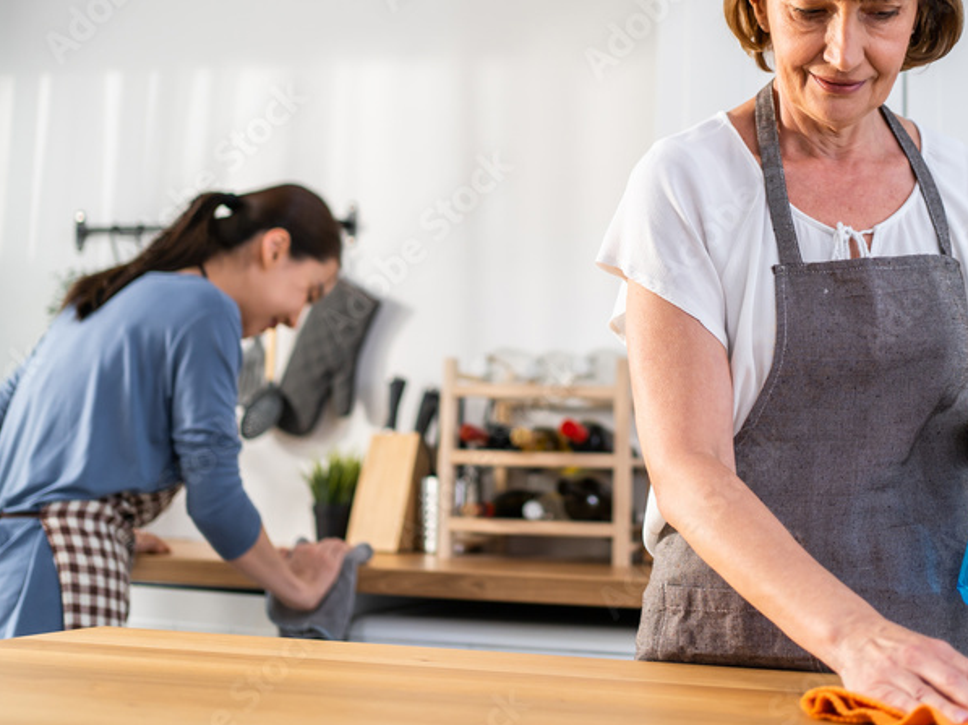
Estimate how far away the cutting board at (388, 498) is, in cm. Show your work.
Edges: (399, 432), (381, 553)
Actual size ≈ 25.3 cm
Size in the image = √((399 − 381)² + (553 − 432)²) = 122 px
Focal length ≈ 1320 px
Distance = focal length × actual size / size in the image = 1320 × 25.3 / 122 = 273.7 cm
